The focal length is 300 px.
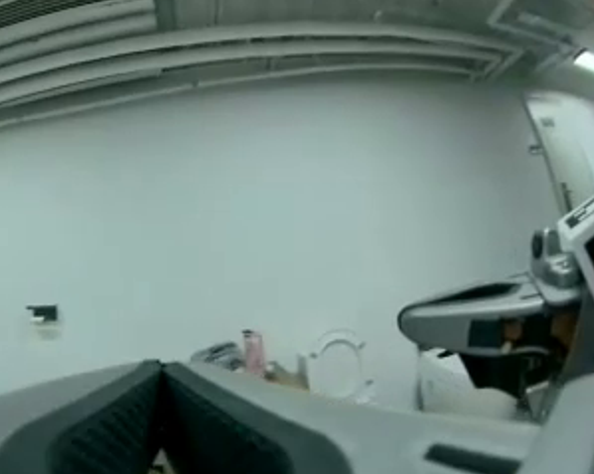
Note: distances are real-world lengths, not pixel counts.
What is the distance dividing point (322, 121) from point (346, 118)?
196mm

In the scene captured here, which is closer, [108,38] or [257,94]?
[108,38]

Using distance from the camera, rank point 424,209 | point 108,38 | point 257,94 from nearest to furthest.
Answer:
1. point 108,38
2. point 257,94
3. point 424,209

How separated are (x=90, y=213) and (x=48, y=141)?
2.172 feet

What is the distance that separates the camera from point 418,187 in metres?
2.270

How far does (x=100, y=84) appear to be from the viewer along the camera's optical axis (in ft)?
5.240

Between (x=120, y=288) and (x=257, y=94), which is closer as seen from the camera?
(x=120, y=288)

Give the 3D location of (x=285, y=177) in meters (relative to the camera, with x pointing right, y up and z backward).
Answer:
(-0.066, 0.379, -1.959)

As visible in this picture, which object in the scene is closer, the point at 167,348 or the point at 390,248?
the point at 167,348

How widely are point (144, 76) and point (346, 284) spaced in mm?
1939

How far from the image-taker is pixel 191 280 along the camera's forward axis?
165.4cm

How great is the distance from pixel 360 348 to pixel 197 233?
1.104 metres

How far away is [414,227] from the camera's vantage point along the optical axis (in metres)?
2.191

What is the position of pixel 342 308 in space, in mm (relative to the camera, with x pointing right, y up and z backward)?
(285, -428, -1921)

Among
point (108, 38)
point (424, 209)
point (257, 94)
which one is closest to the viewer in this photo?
point (108, 38)

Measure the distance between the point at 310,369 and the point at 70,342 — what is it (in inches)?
53.30

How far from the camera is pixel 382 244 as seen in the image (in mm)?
2086

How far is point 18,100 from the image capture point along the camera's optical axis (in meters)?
1.349

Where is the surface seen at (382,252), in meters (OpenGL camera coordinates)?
(0.551, -0.103, -2.075)

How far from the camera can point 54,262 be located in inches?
54.55

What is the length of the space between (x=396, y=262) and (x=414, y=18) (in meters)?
1.893

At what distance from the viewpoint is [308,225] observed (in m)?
1.947

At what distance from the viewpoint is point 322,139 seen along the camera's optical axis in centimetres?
209.9
